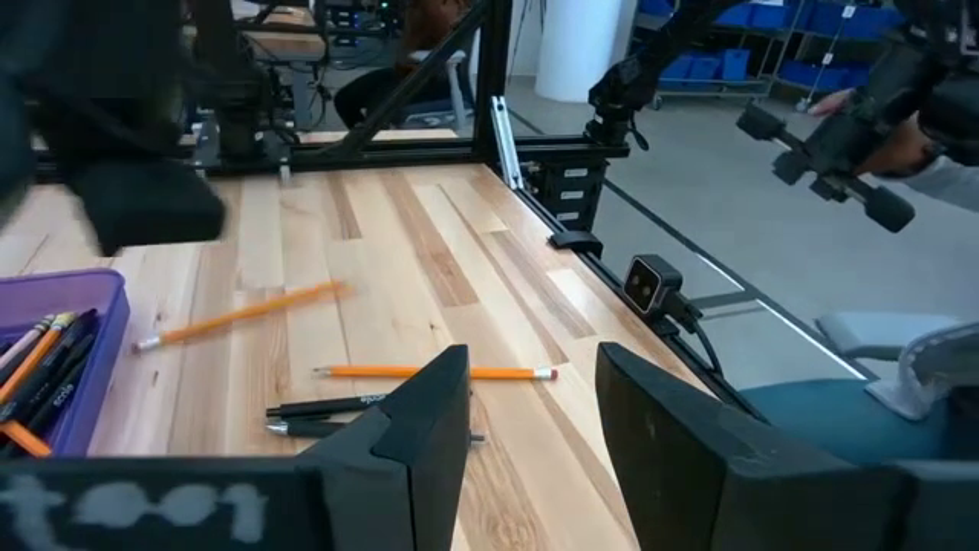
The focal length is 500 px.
### 30 cm forward along the gripper axis — would that still leave it short of the black pen located at (321, 407)?
No

### Check whether the black pen located at (321, 407) lies right of the TCP.
No

### What is the projected distance from the fingertips to the orange pencil located at (308, 293) along the approach direction? Roughly is fine.
Roughly 34 cm

### vertical offset of the black pen located at (321, 407) from the tool axis in the gripper's own frame? Roughly is fine.
15 cm down

